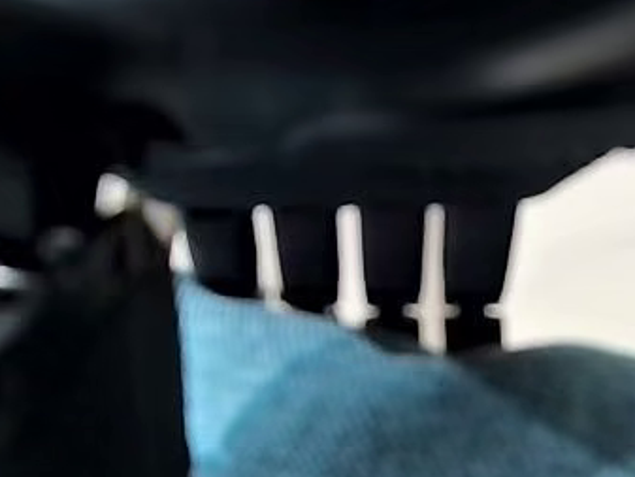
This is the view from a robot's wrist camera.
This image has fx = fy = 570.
Operator: Could you check which is nearer to the camera, pixel (372, 379) or pixel (618, 138)?
Robot: Pixel (618, 138) is the nearer one.
Operator: Which one is farther, camera-wise: pixel (585, 449) or pixel (228, 349)?
Robot: Pixel (228, 349), by depth.
Operator: dist pixel (228, 349) to pixel (618, 138)?
Robot: It comes to 76 mm.
Operator: Measure the straight-line distance from pixel (372, 379) to pixel (176, 308).
Robot: Around 37 mm, point to point.
